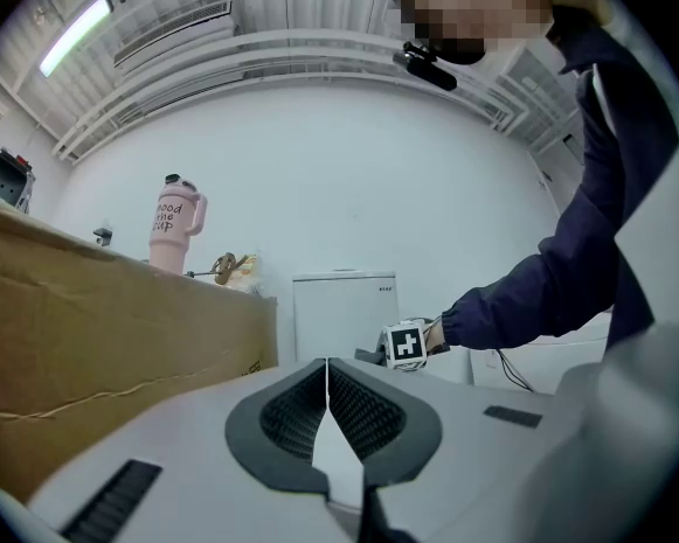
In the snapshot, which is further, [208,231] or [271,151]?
[271,151]

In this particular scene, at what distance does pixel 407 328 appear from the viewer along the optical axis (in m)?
0.30

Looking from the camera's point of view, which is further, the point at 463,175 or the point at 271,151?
the point at 463,175

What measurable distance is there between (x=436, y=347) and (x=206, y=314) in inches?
17.35

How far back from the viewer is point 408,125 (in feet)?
3.69

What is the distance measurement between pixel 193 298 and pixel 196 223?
0.21m

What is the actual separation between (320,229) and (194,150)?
1133 mm

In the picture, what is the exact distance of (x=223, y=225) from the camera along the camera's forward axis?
790 millimetres

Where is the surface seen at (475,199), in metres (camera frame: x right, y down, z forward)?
(0.978, -0.521, 1.063)

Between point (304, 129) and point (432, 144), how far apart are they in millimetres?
957

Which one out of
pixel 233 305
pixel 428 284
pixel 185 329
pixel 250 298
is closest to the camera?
pixel 185 329

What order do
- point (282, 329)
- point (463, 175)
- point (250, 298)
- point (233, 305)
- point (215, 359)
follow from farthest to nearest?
1. point (463, 175)
2. point (282, 329)
3. point (250, 298)
4. point (233, 305)
5. point (215, 359)

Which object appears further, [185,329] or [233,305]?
[233,305]

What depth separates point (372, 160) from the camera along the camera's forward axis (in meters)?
0.99

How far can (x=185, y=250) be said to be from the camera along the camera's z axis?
12.08 inches

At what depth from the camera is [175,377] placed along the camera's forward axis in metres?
0.14

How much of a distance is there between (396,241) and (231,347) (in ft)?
2.78

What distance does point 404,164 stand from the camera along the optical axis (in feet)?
3.35

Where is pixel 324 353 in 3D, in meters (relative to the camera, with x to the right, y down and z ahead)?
(-0.047, 0.263, 0.533)

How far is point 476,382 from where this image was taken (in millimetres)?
733

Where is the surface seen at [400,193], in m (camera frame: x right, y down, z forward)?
(0.357, -0.457, 0.965)

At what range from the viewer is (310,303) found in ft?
1.83

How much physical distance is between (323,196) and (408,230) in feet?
1.61
